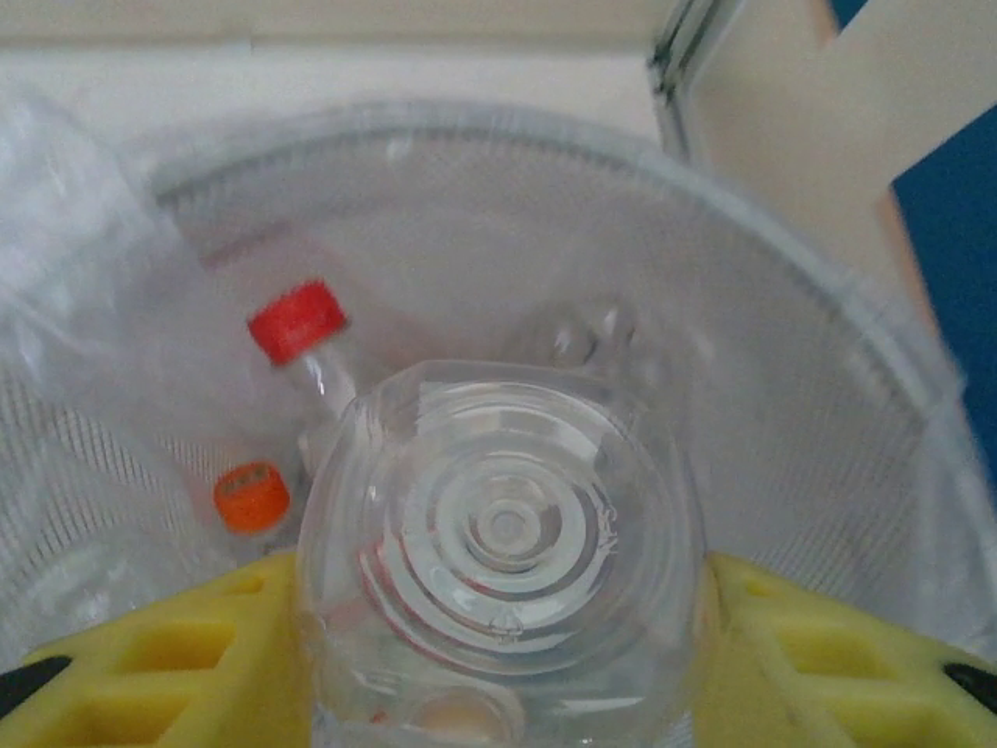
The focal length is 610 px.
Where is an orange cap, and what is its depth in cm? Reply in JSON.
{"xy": [251, 491], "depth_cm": 26.2}
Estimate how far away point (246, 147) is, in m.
0.155
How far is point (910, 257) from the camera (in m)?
0.359
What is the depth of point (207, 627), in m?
0.071
